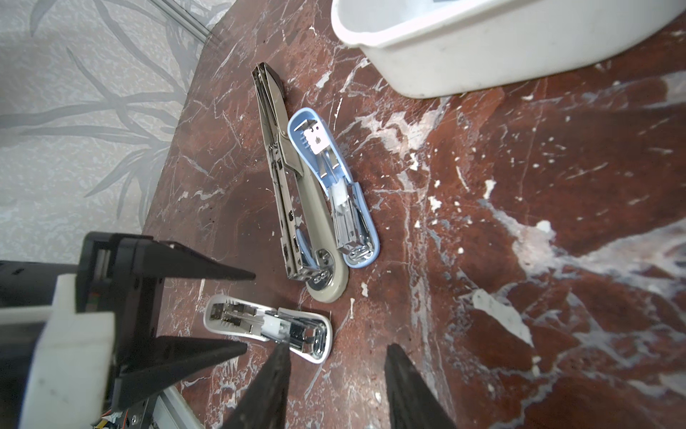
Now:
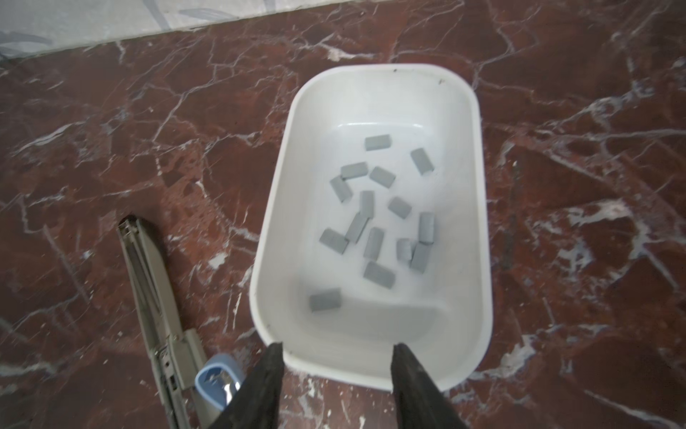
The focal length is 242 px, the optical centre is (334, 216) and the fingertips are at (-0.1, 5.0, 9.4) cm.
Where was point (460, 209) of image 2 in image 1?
out of view
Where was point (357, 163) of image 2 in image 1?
out of view
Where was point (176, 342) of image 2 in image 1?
[284, 137]
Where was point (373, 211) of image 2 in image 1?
out of view
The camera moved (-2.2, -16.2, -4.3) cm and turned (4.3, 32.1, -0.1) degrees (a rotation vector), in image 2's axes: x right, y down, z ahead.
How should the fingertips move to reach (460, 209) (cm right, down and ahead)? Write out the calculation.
Match in image 1: out of view, so can't triangulate
Depth: about 19.8 cm
Right of the camera = (x - centre x) * depth / focal length = (460 - 334) * 19.8 / 242 = 10.3 cm
Down from the camera = (y - centre y) * depth / focal length = (209 - 216) * 19.8 / 242 = -0.6 cm
Offset = (right, down, depth) - fingertips = (10.3, -0.6, 19.8) - (-0.1, 5.0, 9.4) = (10.4, -5.6, 10.4) cm
Would the fingertips close on that exact spot? no
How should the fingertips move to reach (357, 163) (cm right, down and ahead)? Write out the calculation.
Match in image 1: out of view, so can't triangulate
Depth: about 26.9 cm
Right of the camera: about 2.6 cm
Down from the camera: about -5.5 cm
Offset = (right, down, depth) - fingertips = (2.6, -5.5, 26.9) - (-0.1, 5.0, 9.4) = (2.7, -10.5, 17.5) cm
Would the fingertips close on that exact spot? no
